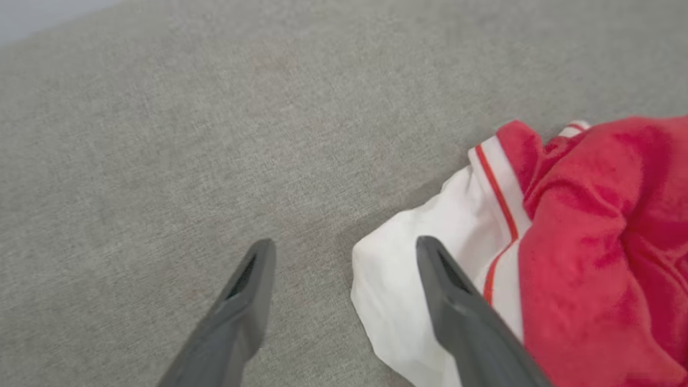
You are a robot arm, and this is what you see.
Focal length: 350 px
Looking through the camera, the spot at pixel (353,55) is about 9.0 inches away.
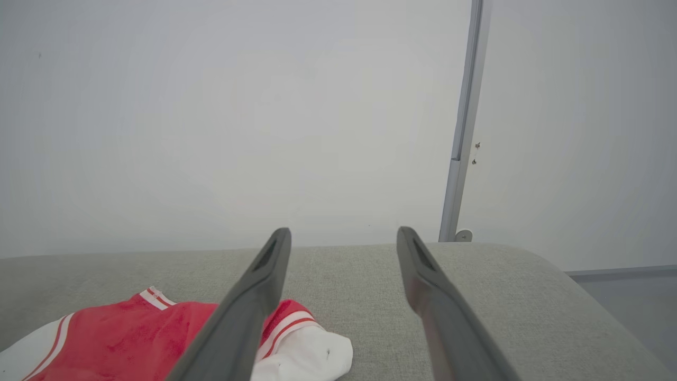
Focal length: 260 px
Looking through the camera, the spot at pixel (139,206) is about 21.8 inches away.
